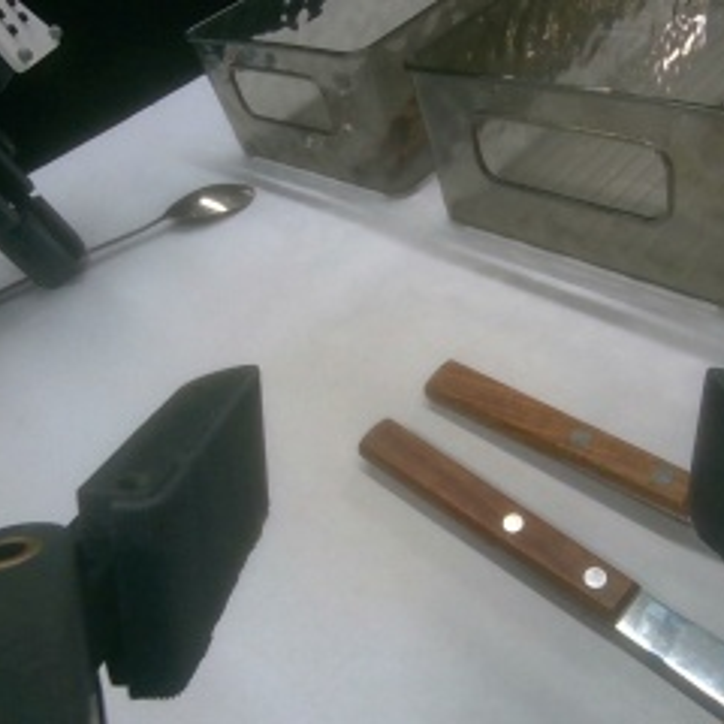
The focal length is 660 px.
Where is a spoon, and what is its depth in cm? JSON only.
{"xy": [221, 200], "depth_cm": 37.9}
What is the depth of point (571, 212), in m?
0.253
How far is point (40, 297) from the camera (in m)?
0.359
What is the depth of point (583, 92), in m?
0.212
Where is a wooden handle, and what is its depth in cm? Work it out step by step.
Location: (411, 460)
Edges: (368, 431), (625, 605)
Apparent size = sqrt((625 - 368)^2 + (605 - 431)^2) = 310 px
Real size ≈ 9.6 cm
Depth = focal length * real size / apparent size = 660 * 9.6 / 310 = 20.4 cm
